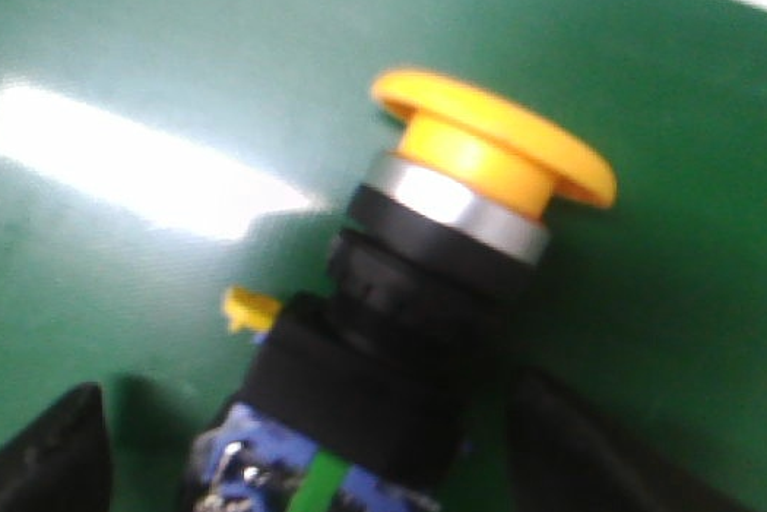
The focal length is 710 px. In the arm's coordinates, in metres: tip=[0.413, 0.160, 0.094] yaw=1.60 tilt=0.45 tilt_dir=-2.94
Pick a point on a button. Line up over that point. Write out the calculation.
Button: pixel (427, 325)
Where the gripper would land: (318, 432)
Offset right in the picture ≈ 0.017 m
Offset up in the picture ≈ 0.018 m
Picture right, in the arm's axes = (cos(yaw), sin(yaw)) = (cos(1.60), sin(1.60)) = (-0.029, 1.000)
Picture up, in the arm's axes = (-sin(yaw), cos(yaw)) = (-1.000, -0.029)
Move = offset right × picture right + offset up × picture up = 0.017 × (-0.029, 1.000) + 0.018 × (-1.000, -0.029) = (-0.018, 0.016) m
New position = tip + move = (0.413, 0.160) + (-0.018, 0.016) = (0.395, 0.176) m
Length of the move = √((-0.018)² + 0.016²) = 0.024 m
Lined up already (within 0.02 m)? 0.024 ≥ 0.02, so no
